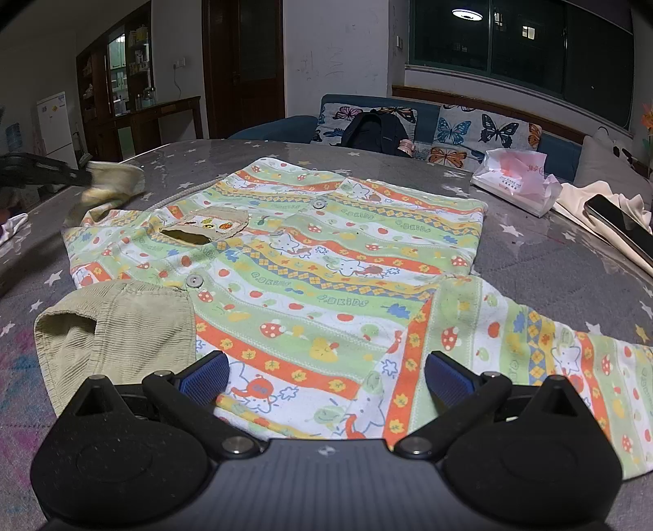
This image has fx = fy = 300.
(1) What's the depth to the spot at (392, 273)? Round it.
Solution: Somewhere near 21 centimeters.
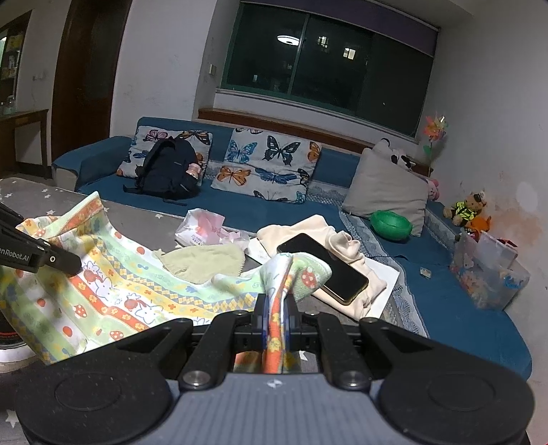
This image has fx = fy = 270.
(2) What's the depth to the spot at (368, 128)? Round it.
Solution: Somewhere near 229 centimeters.
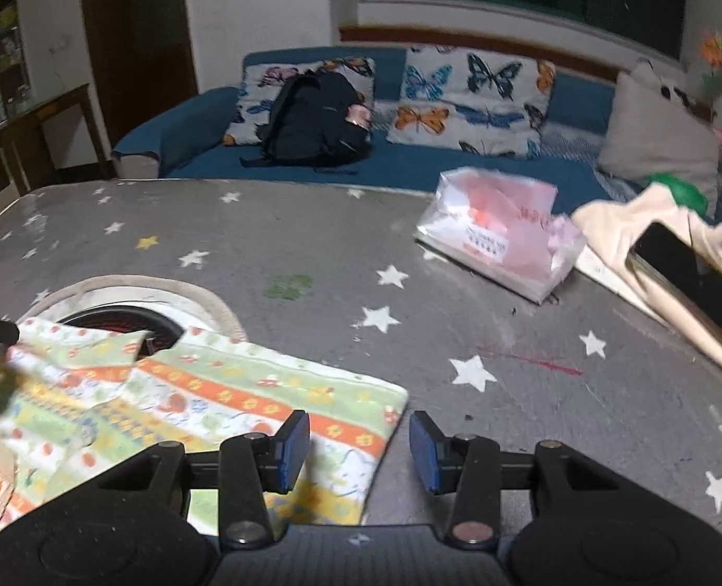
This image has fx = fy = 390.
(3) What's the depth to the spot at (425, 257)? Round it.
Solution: Somewhere near 30 centimeters.
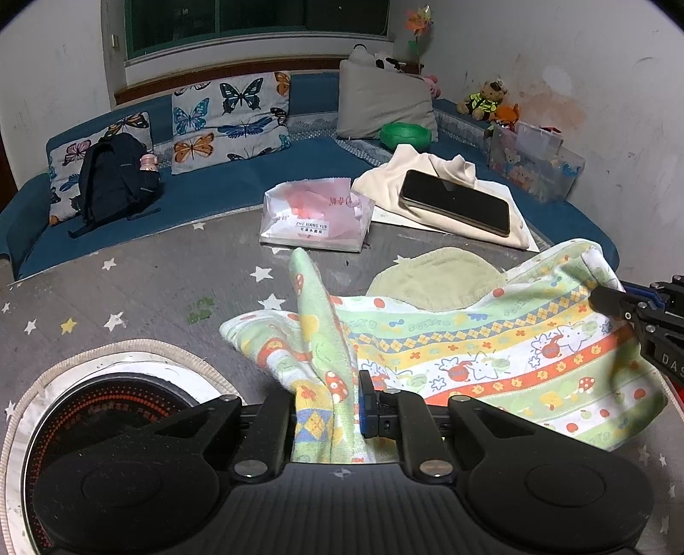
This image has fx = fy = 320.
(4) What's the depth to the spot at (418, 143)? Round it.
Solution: Somewhere near 139 centimeters.
